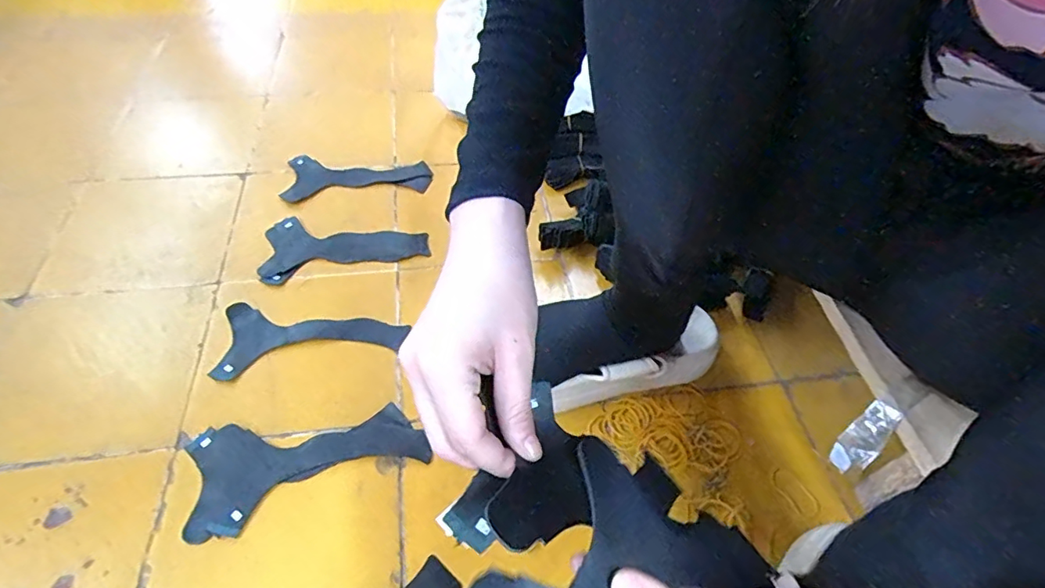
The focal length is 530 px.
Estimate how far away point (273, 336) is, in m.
0.565
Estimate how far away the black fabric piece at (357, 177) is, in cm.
73.1
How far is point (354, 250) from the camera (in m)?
0.657
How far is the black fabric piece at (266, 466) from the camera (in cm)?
48.8
